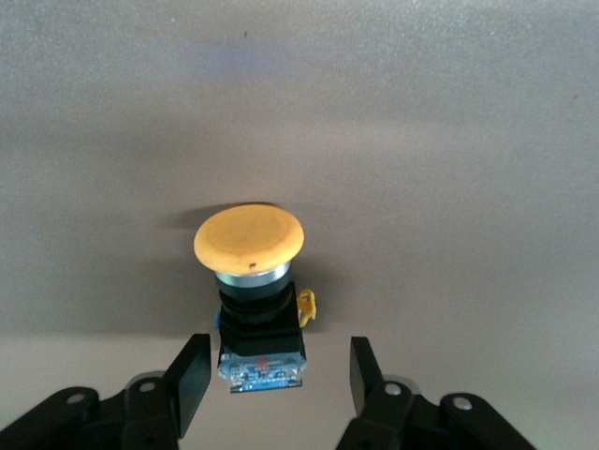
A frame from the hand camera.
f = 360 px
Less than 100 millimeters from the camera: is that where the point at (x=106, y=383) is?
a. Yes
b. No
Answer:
b. No
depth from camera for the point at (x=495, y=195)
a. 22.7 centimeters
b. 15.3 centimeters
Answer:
b. 15.3 centimeters
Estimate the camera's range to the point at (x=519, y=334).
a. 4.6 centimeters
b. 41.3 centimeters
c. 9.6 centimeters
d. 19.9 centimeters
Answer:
d. 19.9 centimeters
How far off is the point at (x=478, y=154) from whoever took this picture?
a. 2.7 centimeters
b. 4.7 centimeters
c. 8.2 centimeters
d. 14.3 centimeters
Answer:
d. 14.3 centimeters
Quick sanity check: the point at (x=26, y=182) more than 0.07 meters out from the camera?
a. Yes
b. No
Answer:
a. Yes
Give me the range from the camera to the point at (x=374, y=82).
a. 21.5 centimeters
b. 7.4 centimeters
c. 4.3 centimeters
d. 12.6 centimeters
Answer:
d. 12.6 centimeters
